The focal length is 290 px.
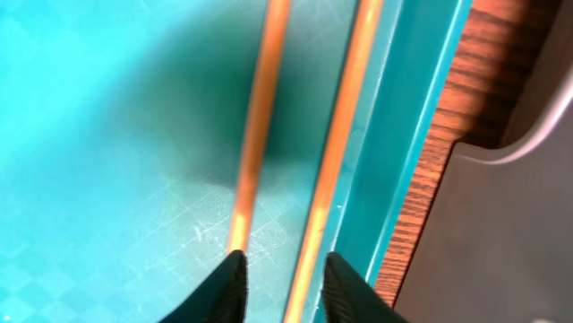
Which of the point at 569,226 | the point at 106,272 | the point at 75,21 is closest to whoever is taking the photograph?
the point at 569,226

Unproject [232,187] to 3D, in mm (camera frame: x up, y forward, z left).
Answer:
(-11, 120, 21)

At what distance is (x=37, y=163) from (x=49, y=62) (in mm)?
40

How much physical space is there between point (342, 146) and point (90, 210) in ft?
0.349

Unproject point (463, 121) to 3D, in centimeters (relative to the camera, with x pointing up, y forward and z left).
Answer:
(1.6, 11.8, -7.3)

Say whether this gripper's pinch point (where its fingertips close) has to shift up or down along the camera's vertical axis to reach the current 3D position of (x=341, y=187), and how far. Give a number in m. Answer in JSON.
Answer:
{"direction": "up", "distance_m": 0.024}

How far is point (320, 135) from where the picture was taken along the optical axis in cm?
11.6

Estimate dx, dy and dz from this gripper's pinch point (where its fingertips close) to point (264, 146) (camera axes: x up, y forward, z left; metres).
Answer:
(0.040, 0.021, 0.007)

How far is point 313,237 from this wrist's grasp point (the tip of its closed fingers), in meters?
0.037

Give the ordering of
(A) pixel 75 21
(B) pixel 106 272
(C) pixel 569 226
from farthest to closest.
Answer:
(B) pixel 106 272, (A) pixel 75 21, (C) pixel 569 226

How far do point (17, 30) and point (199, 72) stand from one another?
61 millimetres

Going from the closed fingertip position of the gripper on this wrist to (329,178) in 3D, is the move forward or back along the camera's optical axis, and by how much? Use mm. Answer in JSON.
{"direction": "forward", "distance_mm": 26}

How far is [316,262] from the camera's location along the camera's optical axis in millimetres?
134

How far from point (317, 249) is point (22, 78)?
132 mm

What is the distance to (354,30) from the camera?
104mm

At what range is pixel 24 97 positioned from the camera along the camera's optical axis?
104 mm

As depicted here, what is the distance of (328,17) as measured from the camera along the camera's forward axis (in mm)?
102

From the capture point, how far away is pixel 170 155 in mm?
114

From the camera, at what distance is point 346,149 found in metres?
0.118

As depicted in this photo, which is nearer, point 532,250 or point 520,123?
point 532,250

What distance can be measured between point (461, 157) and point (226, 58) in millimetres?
99

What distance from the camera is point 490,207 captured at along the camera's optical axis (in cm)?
10.0

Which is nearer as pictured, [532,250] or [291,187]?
[532,250]

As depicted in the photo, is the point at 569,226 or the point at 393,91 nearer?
the point at 569,226

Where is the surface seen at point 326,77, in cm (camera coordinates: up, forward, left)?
(3.1, 10.8, -1.6)

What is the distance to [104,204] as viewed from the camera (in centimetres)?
11.8
